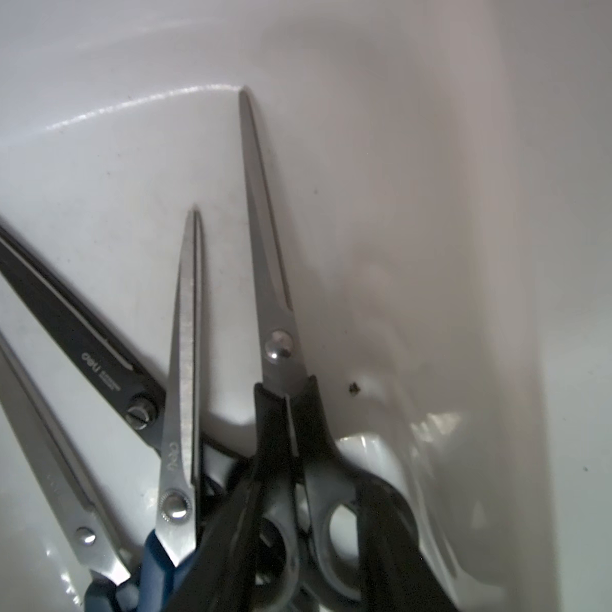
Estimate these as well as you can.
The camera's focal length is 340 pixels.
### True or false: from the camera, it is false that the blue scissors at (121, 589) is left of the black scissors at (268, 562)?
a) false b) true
a

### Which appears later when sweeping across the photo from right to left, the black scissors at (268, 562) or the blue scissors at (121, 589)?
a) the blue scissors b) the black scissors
a

